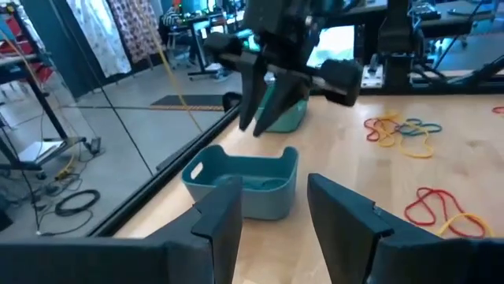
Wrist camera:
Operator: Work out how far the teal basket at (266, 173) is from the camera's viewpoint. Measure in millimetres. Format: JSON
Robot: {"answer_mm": 397}
